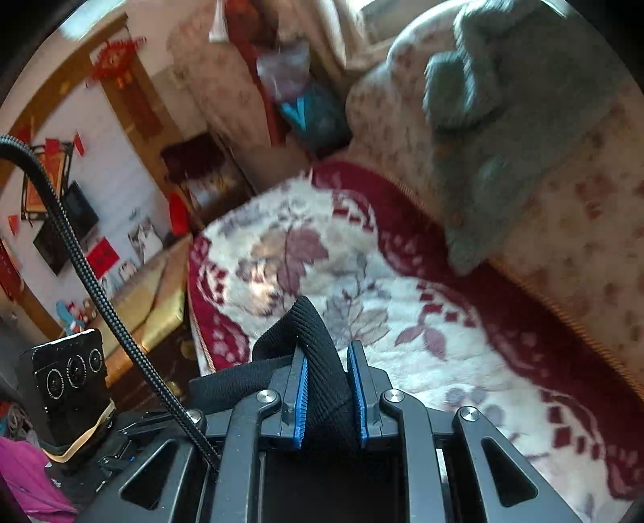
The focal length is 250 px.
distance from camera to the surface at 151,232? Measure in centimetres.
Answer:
The estimated depth of the surface at 151,232 from the camera is 150.1 centimetres.
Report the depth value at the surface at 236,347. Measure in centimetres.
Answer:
The surface at 236,347 has a depth from the camera of 41.8 centimetres.
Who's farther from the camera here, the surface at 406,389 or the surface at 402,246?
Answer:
Between the surface at 406,389 and the surface at 402,246, the one lying at greater depth is the surface at 402,246.
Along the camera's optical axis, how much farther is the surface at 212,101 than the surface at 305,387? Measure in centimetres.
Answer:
Behind the surface at 305,387, at a greater camera distance, sits the surface at 212,101, by 94.1 centimetres.
